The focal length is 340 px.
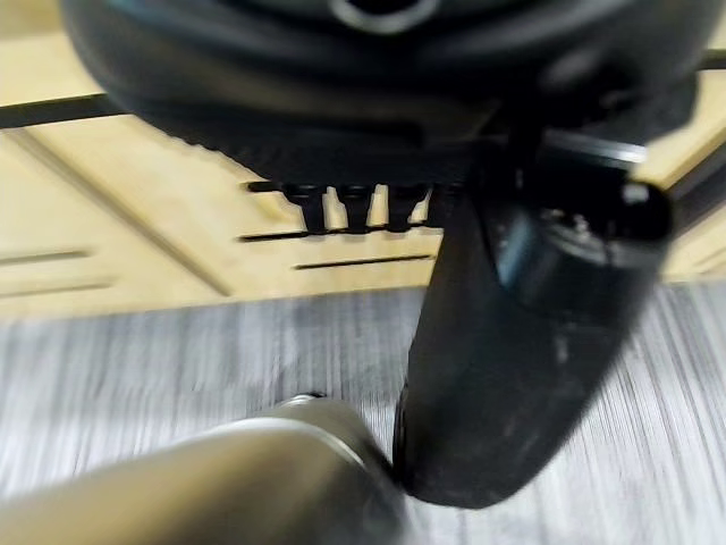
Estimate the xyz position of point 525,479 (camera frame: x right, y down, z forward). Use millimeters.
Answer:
(28, 37, 65)

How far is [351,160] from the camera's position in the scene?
55 millimetres

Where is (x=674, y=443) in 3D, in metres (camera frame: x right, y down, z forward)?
(0.517, 0.278, 0.602)

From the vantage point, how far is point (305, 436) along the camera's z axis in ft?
0.256

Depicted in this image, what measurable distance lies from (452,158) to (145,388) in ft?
2.440

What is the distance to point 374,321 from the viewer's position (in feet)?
2.113

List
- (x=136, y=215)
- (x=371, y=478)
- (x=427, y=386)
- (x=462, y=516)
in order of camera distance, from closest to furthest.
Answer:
(x=427, y=386) → (x=371, y=478) → (x=136, y=215) → (x=462, y=516)

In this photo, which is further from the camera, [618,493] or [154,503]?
[618,493]

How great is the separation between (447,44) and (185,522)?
91 millimetres

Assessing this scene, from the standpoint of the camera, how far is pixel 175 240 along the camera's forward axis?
379 millimetres

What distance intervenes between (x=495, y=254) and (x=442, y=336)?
0.018m

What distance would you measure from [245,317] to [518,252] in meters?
0.676

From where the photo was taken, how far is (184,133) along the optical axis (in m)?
0.051

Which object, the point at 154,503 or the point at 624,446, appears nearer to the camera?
the point at 154,503

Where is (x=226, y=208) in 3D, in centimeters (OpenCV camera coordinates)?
(-14.3, -7.1, 32.3)

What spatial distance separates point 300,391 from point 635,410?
1.972 ft

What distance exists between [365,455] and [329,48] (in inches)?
3.32

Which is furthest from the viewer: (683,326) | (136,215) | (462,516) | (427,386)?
(683,326)

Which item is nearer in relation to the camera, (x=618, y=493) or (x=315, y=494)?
(x=315, y=494)

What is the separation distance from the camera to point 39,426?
24.02 inches

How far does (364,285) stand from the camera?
581mm

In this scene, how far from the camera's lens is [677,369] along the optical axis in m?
0.642

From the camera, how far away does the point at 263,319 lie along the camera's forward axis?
2.146ft
